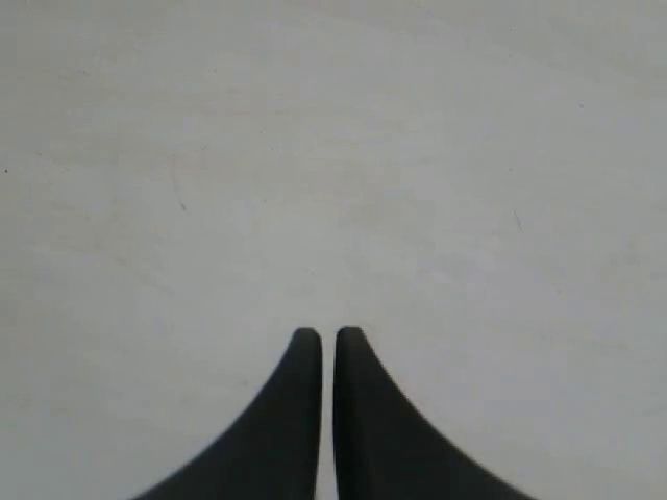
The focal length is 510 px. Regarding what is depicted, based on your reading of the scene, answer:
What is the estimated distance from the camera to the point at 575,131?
9.50 inches

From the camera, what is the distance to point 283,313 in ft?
0.865

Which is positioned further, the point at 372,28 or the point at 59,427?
the point at 59,427

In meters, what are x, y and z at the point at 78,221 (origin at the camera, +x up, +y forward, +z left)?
(0.003, 0.274, 0.134)

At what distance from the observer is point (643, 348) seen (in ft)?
0.797

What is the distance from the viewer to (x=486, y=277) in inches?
9.85

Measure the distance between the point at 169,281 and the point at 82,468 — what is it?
11.5 cm

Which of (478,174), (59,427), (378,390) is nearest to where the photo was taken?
(378,390)

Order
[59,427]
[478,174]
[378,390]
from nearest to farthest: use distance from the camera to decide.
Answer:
[378,390]
[478,174]
[59,427]

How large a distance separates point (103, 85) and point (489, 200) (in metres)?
0.204

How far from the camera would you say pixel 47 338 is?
0.281 metres

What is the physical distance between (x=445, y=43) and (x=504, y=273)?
114 millimetres

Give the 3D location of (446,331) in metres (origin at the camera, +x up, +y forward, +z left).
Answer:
(-0.052, 0.254, -0.057)

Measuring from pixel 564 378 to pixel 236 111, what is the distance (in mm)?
207

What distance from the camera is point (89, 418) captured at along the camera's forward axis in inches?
11.05

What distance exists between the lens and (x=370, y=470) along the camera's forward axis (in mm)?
65

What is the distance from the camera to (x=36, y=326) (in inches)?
11.06

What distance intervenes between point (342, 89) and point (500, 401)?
6.76 inches

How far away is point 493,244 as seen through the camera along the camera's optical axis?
0.249 m

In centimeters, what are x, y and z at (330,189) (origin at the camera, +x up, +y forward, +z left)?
(1.9, 25.7, 0.0)

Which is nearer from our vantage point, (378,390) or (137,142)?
(378,390)

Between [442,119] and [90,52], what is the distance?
0.601 ft
